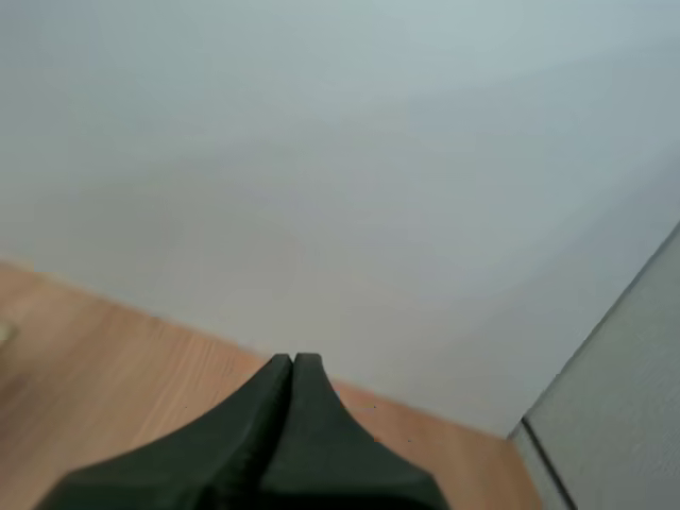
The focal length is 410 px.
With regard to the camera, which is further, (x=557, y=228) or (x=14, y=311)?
(x=557, y=228)

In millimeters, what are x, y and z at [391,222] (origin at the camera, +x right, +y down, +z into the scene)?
(57, -43, 480)

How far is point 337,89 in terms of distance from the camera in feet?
1.367

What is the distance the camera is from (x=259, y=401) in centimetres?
8.3

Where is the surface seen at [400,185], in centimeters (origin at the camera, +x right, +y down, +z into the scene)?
(6.4, -8.3, 46.0)

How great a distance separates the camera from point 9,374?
353 mm

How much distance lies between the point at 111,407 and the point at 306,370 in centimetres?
34.3

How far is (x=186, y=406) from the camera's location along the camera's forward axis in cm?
40.0

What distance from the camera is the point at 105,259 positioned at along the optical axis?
0.509 meters

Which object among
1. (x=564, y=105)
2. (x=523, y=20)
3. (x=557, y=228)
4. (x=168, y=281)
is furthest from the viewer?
(x=168, y=281)

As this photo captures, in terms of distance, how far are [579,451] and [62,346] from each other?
23.34 inches

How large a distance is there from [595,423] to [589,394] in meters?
0.037

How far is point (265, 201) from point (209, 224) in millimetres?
74

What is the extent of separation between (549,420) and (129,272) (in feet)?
1.949

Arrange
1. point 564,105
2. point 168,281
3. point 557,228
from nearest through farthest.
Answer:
point 564,105 → point 557,228 → point 168,281

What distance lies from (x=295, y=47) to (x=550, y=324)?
45.7 centimetres

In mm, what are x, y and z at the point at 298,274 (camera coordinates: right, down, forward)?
(-55, 19, 512)

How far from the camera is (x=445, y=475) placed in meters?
0.469

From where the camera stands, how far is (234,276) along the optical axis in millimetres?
515

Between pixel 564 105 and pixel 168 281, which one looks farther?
pixel 168 281

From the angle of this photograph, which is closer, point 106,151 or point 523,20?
point 523,20

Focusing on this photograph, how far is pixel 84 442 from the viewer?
332 mm

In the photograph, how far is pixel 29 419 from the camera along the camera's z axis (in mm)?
330
